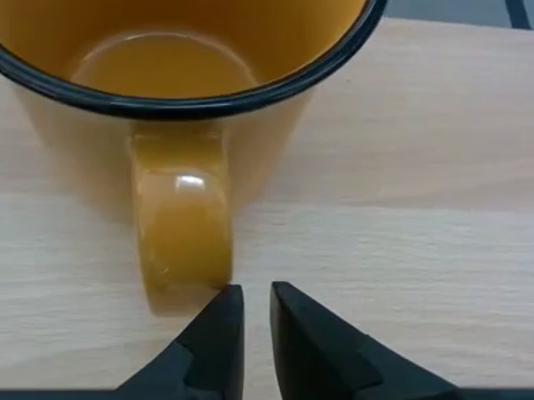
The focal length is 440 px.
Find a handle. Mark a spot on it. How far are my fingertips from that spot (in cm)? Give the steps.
Where the fingertips would meet: pixel (253, 303), depth ~ 11.0 cm
Handle: pixel (179, 235), depth ~ 9.4 cm
Forward = object depth - fingertip depth = 9.4 - 11.0 = -1.6 cm
Right of the fingertips ~ -1.7 cm
Down from the fingertips ~ -1.7 cm
Distance = sqrt(forward**2 + right**2 + down**2) = sqrt((-1.6)**2 + (-1.7)**2 + (-1.7)**2) = 2.9 cm
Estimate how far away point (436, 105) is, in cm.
21.9
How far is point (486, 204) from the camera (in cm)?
20.3
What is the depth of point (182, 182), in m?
0.094
